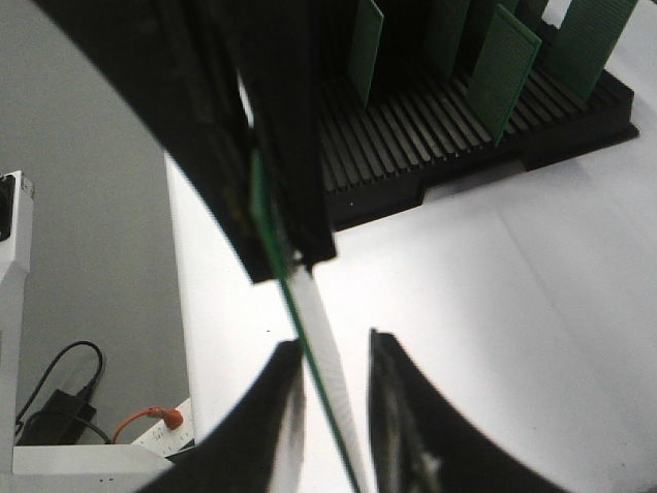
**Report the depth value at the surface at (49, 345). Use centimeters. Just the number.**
130.3

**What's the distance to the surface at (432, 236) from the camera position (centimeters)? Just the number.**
37.9

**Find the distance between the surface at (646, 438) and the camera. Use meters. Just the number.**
0.282

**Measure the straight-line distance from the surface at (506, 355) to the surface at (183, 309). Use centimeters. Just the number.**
22.7

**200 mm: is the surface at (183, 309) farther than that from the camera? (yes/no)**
yes

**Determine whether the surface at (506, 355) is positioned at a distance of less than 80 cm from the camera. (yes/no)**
yes

